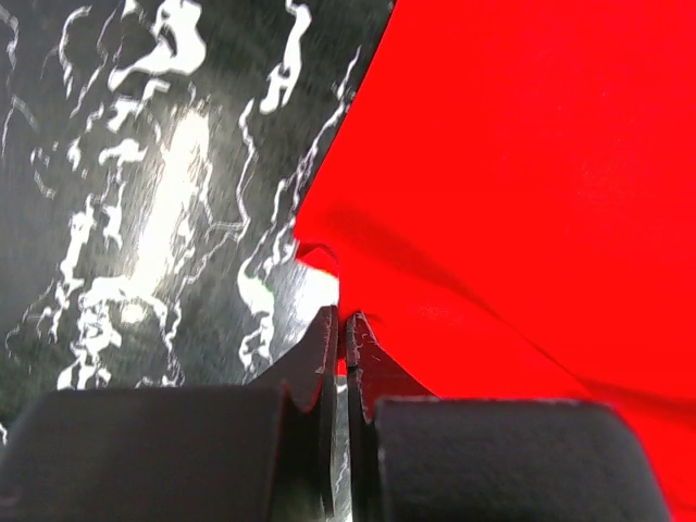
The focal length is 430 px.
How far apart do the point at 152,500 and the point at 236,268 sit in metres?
0.222

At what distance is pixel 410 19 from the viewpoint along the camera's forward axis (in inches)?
8.25

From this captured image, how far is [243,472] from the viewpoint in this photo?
42 millimetres

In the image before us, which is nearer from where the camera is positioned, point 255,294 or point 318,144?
point 318,144

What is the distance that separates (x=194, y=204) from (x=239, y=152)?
0.125ft

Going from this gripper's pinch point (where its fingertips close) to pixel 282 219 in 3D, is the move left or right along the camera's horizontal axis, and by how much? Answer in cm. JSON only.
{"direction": "left", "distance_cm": 3.6}

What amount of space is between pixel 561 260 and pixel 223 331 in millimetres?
195

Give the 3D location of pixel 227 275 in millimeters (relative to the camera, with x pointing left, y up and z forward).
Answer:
(71, -6, 245)

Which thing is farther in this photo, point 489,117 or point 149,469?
point 489,117

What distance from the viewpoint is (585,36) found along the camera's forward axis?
0.674 feet

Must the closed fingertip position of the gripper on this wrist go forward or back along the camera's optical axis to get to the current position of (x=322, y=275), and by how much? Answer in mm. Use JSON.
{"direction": "forward", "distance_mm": 104}

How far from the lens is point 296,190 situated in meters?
0.235

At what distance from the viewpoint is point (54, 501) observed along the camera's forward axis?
0.028 m

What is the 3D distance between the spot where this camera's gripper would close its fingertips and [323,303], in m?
0.110

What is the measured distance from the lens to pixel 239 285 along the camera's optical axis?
0.248m

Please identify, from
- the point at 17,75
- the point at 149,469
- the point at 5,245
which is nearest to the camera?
the point at 149,469

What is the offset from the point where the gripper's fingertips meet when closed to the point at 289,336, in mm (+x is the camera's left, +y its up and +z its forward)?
(35, -25, 114)

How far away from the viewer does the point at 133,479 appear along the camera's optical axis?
29mm

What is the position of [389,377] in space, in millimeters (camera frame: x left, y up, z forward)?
(-8, -24, 89)

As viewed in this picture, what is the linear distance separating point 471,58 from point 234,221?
14.9cm

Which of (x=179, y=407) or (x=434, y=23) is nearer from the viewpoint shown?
(x=179, y=407)

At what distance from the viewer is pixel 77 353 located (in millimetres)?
249

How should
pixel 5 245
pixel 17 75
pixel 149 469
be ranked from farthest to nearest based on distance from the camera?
pixel 5 245 > pixel 17 75 > pixel 149 469

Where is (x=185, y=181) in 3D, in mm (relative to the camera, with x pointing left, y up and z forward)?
(88, 45, 225)

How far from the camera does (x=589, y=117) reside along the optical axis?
0.210m

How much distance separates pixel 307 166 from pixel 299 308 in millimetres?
84

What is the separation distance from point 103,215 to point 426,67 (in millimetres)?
185
